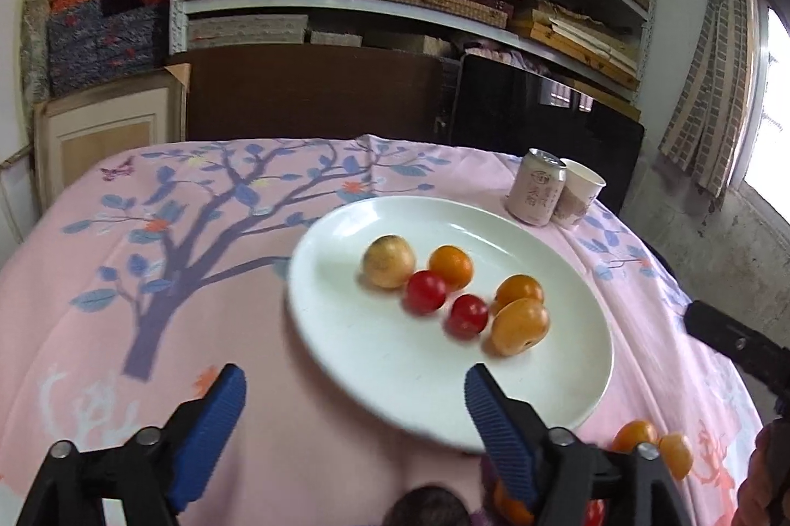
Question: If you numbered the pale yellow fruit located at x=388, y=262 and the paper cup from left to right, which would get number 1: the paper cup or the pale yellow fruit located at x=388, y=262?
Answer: the pale yellow fruit

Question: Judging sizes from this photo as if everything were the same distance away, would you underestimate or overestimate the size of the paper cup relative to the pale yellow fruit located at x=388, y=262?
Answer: underestimate

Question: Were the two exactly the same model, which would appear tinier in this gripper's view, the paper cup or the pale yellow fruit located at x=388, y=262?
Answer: the paper cup

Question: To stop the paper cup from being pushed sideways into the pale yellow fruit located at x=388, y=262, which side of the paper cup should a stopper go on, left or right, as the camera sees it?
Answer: left

